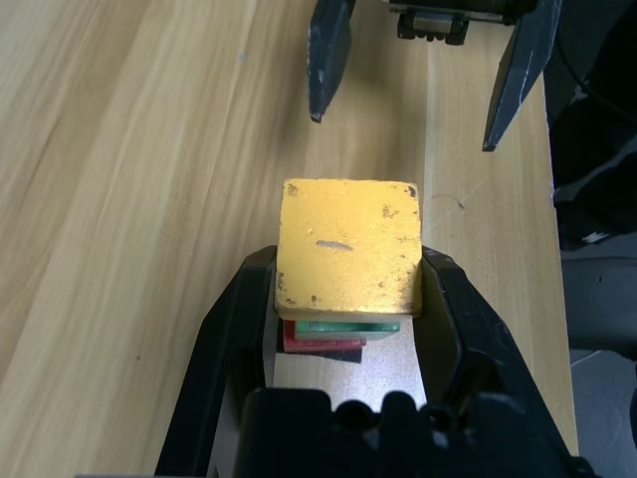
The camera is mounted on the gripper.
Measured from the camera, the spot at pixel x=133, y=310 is 22.1 centimetres away.
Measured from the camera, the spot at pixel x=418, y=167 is 26.6 centimetres away.
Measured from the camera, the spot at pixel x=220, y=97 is 27.4 centimetres away.
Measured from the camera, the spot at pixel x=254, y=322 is 8.6 centimetres away.
